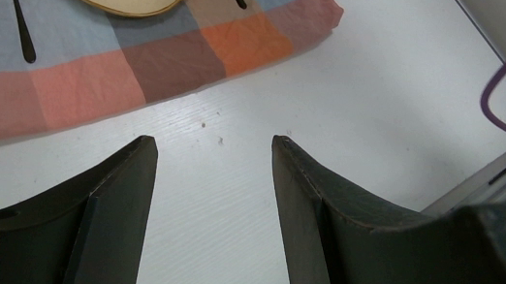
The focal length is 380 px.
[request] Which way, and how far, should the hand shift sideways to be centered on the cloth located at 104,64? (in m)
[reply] Left 0.130 m
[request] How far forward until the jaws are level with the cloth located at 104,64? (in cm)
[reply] About 21.8 cm
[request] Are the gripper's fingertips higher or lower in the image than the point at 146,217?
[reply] Higher
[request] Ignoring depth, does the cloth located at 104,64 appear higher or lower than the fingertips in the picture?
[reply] Higher
